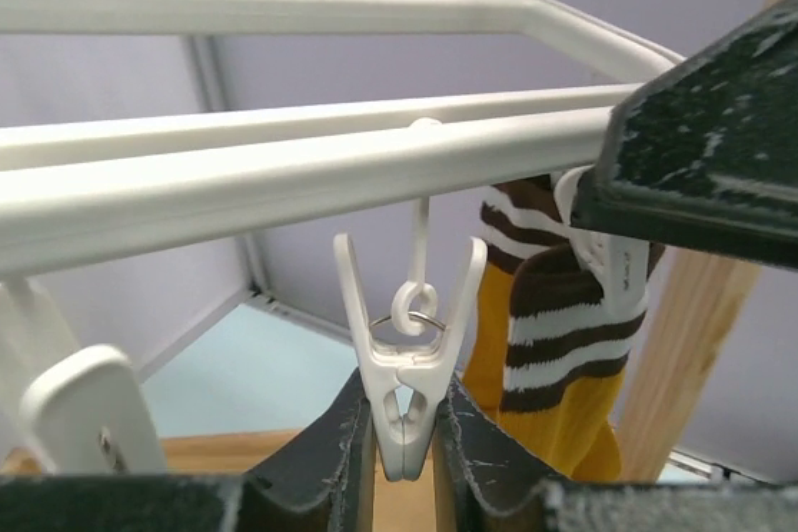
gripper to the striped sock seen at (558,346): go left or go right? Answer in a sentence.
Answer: Measured against the claw, the striped sock seen at (558,346) lies right.
